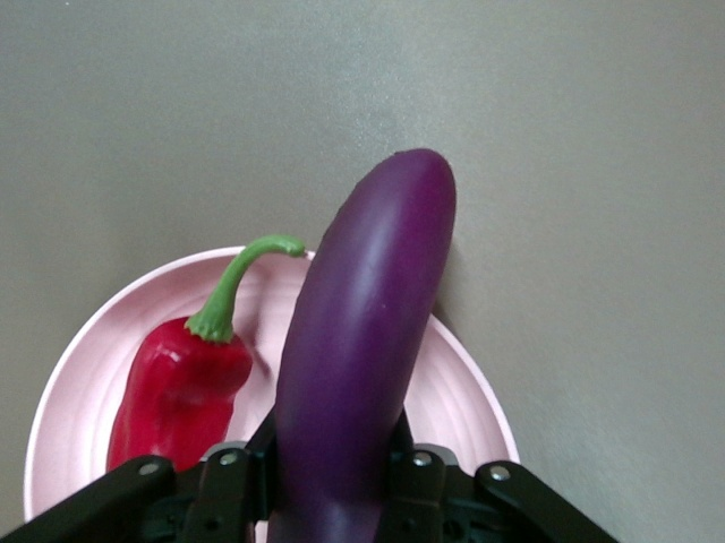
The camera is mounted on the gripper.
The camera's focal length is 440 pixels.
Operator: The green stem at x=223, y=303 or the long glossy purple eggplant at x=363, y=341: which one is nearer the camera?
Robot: long glossy purple eggplant
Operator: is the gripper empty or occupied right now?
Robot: occupied
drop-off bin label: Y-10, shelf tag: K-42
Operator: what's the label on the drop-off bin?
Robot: the drop-off bin label is Y-10.
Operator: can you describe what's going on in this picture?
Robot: a black gripper is holding a long purple eggplant over a pale pink plate. a red pepper with a curved green stem is on the plate too, and the surface underneath is plain and greyish.
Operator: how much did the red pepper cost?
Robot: can't tell from the photo
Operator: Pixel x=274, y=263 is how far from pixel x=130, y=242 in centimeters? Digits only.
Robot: 8.1
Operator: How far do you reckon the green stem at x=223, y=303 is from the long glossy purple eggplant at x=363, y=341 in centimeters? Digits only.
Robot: 7.6
